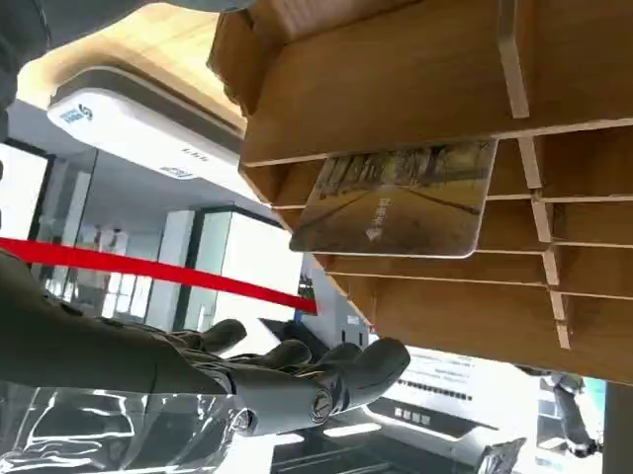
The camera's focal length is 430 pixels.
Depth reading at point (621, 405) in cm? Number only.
27.6

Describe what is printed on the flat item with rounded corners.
A brownish scene with pale writing

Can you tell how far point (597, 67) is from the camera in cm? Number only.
9.6

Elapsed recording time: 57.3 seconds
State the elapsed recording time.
The elapsed recording time is 57.3 seconds.

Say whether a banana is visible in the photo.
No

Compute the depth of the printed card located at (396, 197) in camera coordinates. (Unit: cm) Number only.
11.0

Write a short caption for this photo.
Robotic hand near a wooden compartment rack

